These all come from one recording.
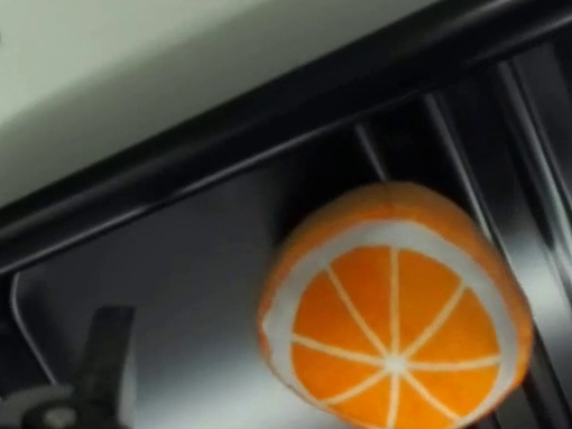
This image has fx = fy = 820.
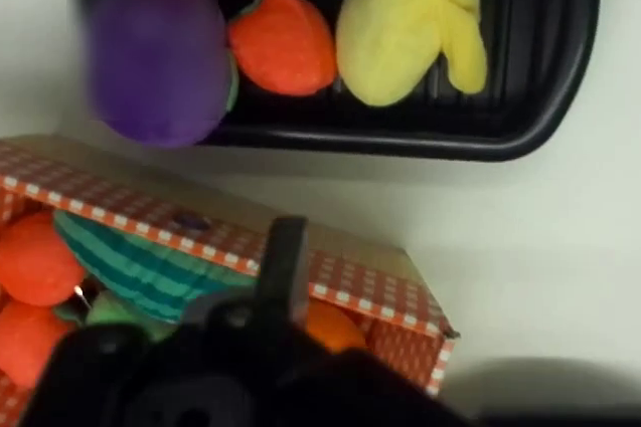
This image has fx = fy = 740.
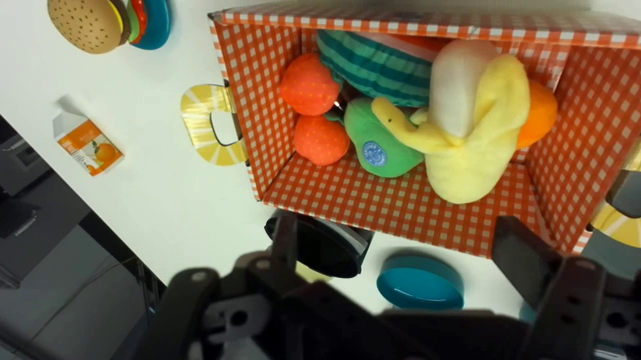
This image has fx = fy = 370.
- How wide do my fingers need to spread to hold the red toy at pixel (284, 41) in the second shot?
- Around 4.9 cm.
